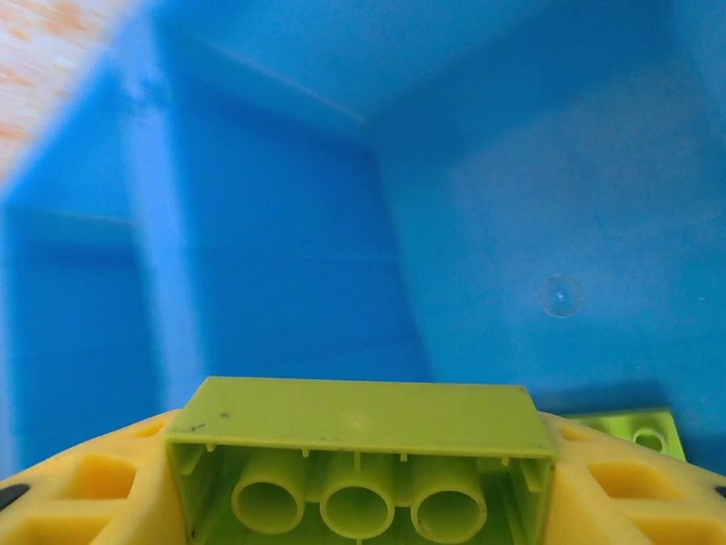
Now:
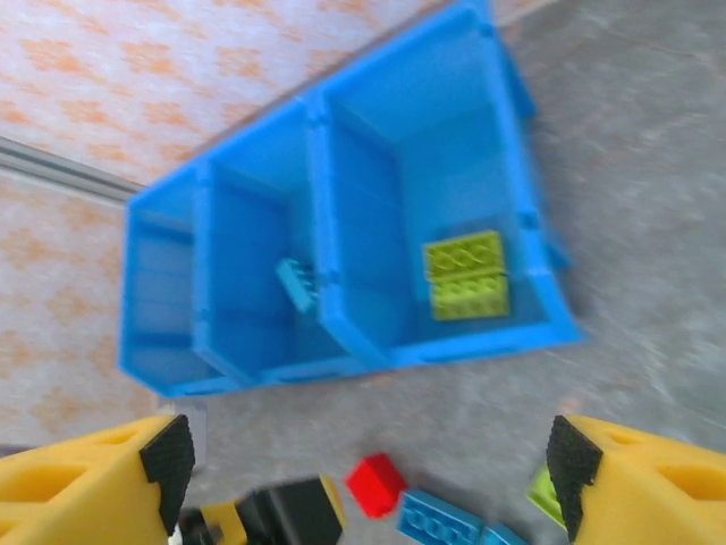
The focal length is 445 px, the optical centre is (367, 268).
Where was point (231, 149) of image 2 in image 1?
[28, 185]
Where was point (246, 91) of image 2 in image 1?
[85, 60]
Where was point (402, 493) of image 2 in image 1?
out of view
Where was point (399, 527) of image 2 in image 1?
out of view
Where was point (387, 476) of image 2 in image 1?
out of view
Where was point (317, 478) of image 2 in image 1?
out of view
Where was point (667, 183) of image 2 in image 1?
out of view
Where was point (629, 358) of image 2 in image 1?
out of view
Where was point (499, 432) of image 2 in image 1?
out of view
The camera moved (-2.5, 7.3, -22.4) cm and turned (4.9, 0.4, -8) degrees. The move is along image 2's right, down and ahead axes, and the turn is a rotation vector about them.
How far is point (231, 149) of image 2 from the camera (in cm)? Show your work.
Same point in image 1: (28, 185)
Lens distortion: small
Corrected for the turn = (28, 185) rotated by (-4.9, -0.4, 8) degrees = (41, 178)
Parallax in x = 41 − 231 = -190 px
Pixels from centre = 41 − 367 = -326 px
Depth = (focal length × move right − pixels from centre × move ahead) / parallax = (445 × (-2.5) − (-326) × (-22.4)) / (-190) = (-1112.5 − 7302.4) / (-190) = -8414.9 / (-190) = 44.3 cm
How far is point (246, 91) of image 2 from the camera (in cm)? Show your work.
Same point in image 1: (85, 60)
Lens distortion: small
Corrected for the turn = (85, 60) rotated by (-4.9, -0.4, 8) degrees = (120, 68)
Parallax in x = 120 − 246 = -126 px
Pixels from centre = 120 − 367 = -247 px
Depth = (focal length × move right − pixels from centre × move ahead) / parallax = (445 × (-2.5) − (-247) × (-22.4)) / (-126) = (-1112.5 − 5532.8) / (-126) = -6645.3 / (-126) = 52.7 cm
